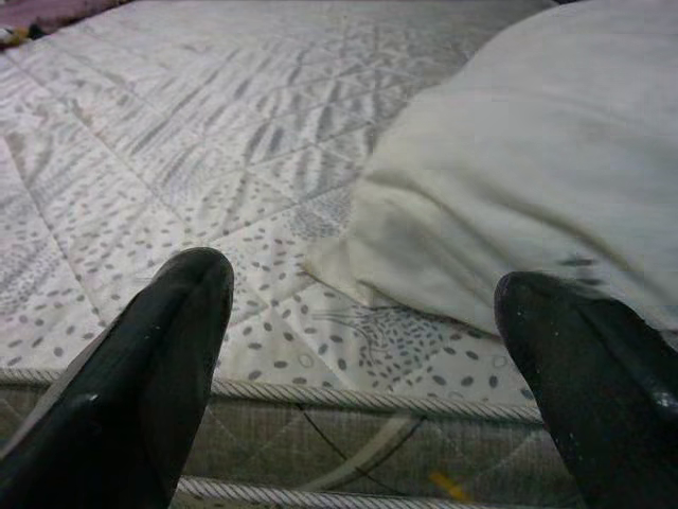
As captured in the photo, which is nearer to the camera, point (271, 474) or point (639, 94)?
point (639, 94)

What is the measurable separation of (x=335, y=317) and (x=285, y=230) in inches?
4.42

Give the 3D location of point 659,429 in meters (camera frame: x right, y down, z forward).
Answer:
(0.043, 0.024, 0.057)

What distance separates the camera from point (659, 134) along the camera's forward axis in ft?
0.684

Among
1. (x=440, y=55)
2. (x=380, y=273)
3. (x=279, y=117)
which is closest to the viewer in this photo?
(x=380, y=273)

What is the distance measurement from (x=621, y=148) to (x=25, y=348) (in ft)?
1.233

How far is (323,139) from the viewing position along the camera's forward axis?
20.80 inches

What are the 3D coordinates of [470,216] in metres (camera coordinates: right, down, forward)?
(0.073, -0.021, 0.241)

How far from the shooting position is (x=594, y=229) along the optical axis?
203 millimetres

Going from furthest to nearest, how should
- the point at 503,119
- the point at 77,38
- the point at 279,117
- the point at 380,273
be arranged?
the point at 77,38 > the point at 279,117 > the point at 380,273 > the point at 503,119

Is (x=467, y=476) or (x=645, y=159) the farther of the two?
(x=467, y=476)

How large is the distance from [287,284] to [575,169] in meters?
0.206

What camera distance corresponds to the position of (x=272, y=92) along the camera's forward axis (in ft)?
2.168

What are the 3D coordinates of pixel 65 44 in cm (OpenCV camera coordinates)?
(-59.8, -45.5, 92.7)

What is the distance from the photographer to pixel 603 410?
0.216ft

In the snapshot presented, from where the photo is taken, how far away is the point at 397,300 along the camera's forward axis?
0.311 m

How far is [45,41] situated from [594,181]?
1.146m

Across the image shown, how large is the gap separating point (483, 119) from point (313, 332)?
0.175m

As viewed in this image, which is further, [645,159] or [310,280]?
[310,280]

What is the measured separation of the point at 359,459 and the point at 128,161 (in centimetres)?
41.4

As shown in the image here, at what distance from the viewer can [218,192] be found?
1.426 feet

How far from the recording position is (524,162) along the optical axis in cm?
23.2

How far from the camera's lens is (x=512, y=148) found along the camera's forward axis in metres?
0.239
